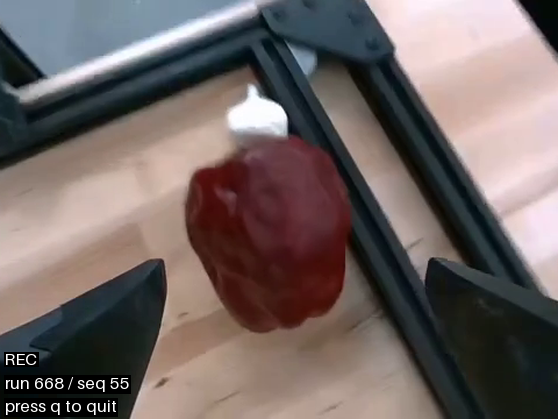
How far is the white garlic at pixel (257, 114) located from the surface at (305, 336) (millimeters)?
121 millimetres

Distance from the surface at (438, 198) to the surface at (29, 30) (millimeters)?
261 millimetres

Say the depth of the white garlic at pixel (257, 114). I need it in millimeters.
202 millimetres

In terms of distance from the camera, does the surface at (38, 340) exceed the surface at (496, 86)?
no

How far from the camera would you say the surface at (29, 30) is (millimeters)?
224 millimetres

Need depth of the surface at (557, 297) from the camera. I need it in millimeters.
209 millimetres

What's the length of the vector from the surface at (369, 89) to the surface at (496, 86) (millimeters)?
84 millimetres

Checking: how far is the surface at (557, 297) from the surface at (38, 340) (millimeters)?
245 millimetres

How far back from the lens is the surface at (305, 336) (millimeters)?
199 millimetres

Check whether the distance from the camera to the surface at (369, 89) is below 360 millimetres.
yes

